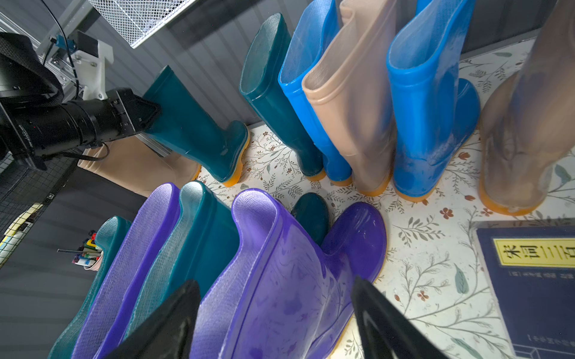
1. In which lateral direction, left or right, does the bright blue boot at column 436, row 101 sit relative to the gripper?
right
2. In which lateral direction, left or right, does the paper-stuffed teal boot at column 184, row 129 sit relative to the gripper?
left
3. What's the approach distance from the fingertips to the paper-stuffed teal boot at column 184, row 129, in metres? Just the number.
0.377
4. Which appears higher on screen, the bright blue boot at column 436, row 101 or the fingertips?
the bright blue boot at column 436, row 101
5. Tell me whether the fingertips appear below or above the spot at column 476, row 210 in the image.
below
